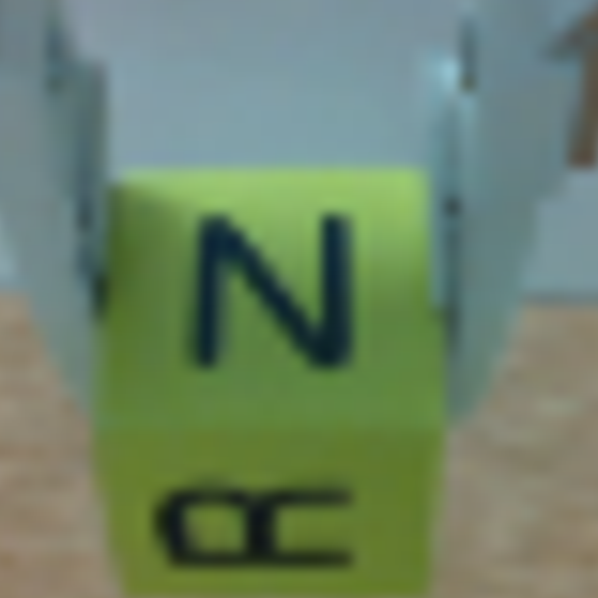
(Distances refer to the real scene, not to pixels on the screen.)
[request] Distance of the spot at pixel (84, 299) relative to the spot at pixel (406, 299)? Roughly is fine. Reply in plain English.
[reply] ~4cm
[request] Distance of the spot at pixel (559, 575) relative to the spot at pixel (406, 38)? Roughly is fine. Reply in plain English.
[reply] ~11cm
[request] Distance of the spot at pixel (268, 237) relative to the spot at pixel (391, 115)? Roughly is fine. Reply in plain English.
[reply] ~15cm
